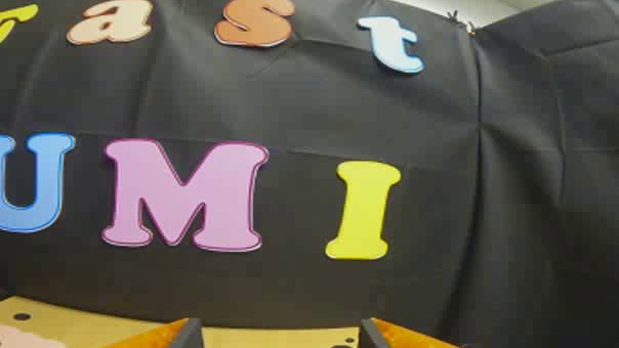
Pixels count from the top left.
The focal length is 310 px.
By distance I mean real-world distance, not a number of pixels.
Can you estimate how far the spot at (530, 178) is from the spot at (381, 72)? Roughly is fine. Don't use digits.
five hundred twenty-four millimetres

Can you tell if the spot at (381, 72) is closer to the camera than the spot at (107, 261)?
no

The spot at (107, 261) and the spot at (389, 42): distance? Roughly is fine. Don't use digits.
nine hundred sixty-seven millimetres

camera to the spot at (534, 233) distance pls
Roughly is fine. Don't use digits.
six hundred sixty-four millimetres

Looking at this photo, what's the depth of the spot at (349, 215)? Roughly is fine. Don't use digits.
seven hundred thirty millimetres

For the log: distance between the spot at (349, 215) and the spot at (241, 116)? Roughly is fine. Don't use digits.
three hundred sixty millimetres

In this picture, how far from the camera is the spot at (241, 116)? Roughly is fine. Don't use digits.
six hundred sixty-two millimetres

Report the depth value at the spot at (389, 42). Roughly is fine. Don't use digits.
seven hundred fifty-two millimetres

